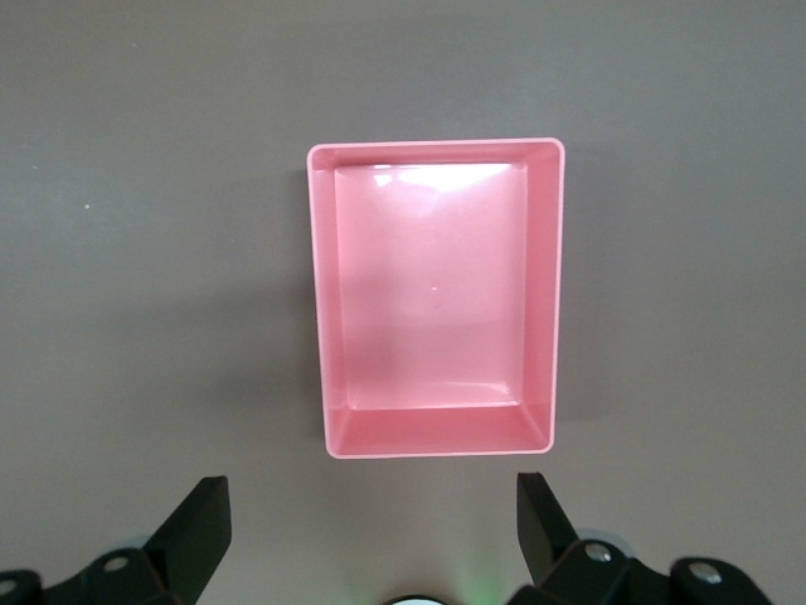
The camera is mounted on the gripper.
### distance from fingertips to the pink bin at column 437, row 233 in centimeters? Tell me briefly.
My estimate: 42.8cm.

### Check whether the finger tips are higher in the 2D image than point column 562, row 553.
Yes.

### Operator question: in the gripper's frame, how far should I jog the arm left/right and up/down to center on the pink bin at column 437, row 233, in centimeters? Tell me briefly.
Shift 5.1cm to the right and 9.4cm up.

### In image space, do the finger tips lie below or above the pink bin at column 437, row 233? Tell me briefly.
In the 2D image, the finger tips are below the pink bin at column 437, row 233.

